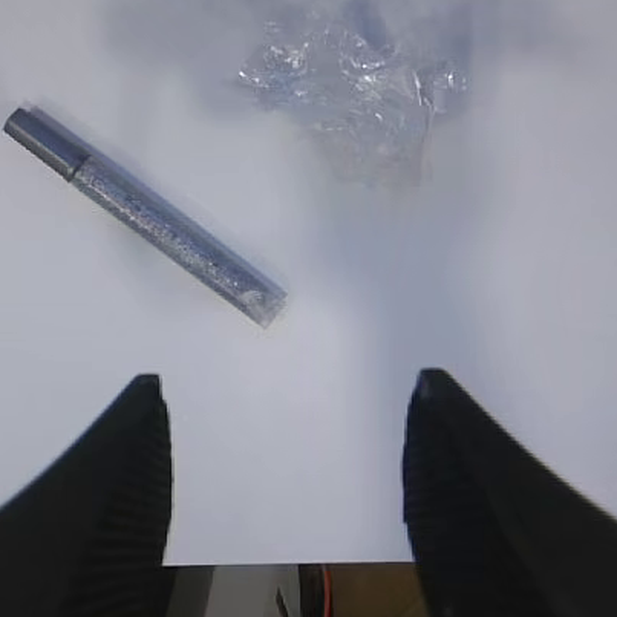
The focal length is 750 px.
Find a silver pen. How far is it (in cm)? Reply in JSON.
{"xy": [101, 181], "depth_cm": 29.6}
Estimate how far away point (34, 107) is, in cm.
30.3
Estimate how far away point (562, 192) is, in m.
0.30
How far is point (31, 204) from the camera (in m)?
0.31
